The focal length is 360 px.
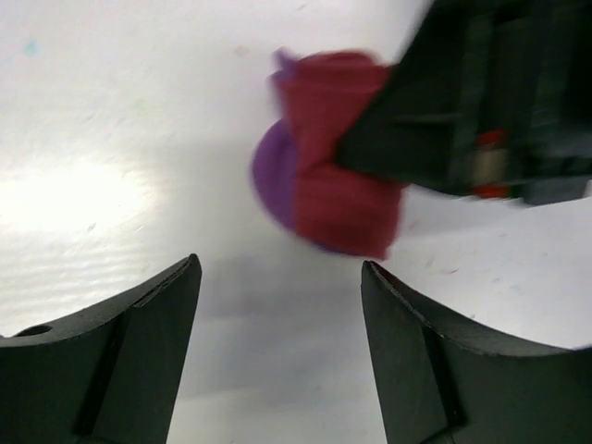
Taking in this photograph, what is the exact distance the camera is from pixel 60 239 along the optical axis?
180 millimetres

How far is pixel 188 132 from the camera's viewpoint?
19.8cm

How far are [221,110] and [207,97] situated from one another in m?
0.010

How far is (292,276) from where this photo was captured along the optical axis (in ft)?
0.698

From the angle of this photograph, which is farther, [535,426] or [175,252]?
[175,252]

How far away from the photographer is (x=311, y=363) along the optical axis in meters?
0.215

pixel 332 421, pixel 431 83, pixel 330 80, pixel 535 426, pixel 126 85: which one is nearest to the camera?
pixel 535 426

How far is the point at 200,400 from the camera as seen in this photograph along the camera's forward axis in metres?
0.197

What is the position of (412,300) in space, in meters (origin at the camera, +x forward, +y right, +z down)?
(0.100, 0.032, 0.021)

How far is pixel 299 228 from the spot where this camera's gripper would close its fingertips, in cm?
3.6

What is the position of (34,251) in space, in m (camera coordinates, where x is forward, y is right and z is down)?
(0.177, -0.128, 0.013)

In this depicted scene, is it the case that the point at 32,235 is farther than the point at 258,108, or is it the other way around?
the point at 258,108

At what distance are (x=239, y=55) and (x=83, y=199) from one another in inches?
4.56

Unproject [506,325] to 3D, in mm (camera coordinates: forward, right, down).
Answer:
(255, 151, 72)

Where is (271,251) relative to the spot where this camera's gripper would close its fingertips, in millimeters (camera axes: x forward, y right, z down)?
(60, -7, -2)

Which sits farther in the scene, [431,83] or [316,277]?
[316,277]

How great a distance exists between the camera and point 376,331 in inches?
4.79

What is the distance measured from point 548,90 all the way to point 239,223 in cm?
15.3

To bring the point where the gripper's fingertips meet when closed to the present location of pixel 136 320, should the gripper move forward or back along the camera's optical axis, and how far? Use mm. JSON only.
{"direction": "back", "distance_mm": 59}

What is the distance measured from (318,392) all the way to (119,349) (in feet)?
0.529

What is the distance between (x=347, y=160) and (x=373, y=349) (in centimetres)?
8.8

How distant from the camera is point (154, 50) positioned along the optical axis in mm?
194

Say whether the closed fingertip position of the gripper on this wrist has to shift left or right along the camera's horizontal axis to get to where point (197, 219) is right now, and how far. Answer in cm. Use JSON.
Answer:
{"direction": "left", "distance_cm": 4.7}

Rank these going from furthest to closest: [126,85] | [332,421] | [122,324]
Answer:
[332,421] → [126,85] → [122,324]

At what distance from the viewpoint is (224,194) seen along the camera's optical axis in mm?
203

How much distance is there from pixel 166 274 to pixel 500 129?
0.110 metres

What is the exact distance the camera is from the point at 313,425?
0.703 ft
